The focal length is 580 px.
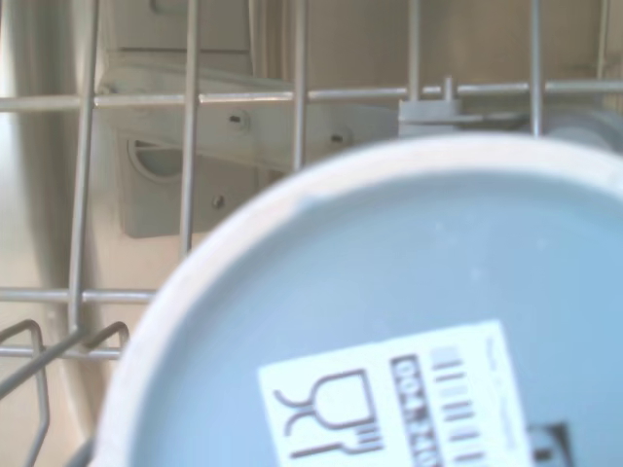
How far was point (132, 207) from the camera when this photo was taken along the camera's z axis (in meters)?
0.30

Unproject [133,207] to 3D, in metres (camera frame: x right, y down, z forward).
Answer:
(-0.096, -0.015, 0.303)

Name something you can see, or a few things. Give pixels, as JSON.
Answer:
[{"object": "white food-safe sticker", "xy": [408, 409]}]

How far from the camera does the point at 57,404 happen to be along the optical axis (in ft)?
1.05

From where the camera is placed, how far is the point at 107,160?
301 millimetres

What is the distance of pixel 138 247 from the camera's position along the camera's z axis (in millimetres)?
315

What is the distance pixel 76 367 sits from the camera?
319 millimetres

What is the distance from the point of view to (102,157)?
0.30m

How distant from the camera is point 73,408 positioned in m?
0.32

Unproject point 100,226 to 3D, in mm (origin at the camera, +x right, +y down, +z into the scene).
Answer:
(-116, -6, 310)

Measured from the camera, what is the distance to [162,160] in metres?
0.30
